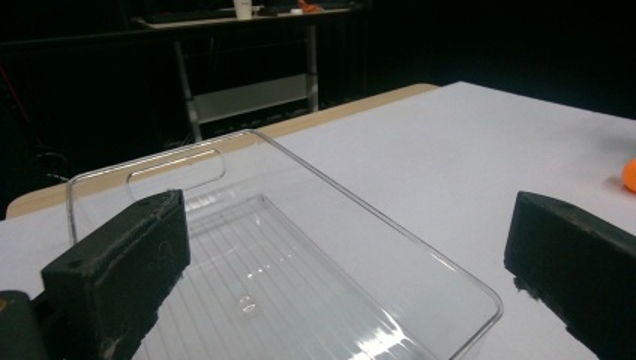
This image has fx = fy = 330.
dist the tray at (285, 263) to the point at (401, 194) ... 155 mm
camera depth of the point at (279, 107) ... 2244 mm
camera depth of the tray at (285, 263) ... 274 mm
